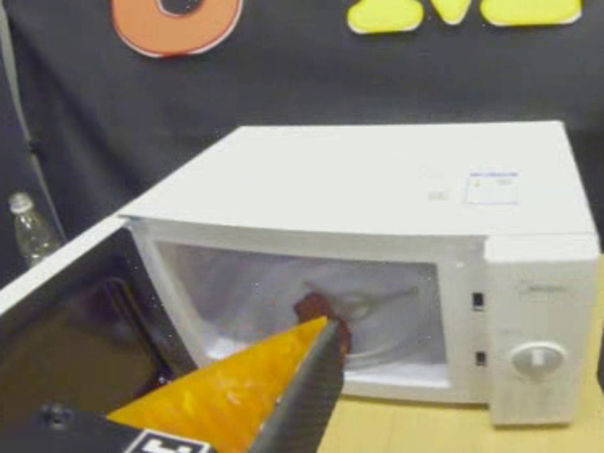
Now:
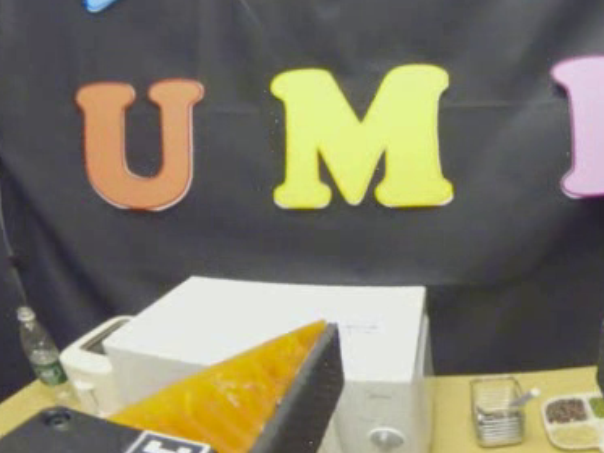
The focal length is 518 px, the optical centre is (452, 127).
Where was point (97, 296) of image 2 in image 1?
[124, 173]
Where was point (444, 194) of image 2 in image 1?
[570, 10]
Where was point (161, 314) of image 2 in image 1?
[192, 171]
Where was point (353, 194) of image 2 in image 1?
[452, 11]
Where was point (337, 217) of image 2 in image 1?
[431, 42]
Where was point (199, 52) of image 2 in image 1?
out of view
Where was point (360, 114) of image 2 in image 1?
out of view
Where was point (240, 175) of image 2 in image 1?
out of view
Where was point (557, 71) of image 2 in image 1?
out of view
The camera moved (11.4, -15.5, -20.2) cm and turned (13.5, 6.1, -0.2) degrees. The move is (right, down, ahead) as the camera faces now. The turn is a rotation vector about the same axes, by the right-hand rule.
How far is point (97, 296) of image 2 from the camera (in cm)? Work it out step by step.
Same point in image 1: (124, 173)
Lens distortion: too large to triangulate
Depth by eye ≈ 94.9 cm
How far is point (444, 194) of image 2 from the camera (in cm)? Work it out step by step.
Same point in image 1: (570, 10)
Lens distortion: too large to triangulate
Depth by eye ≈ 99.7 cm
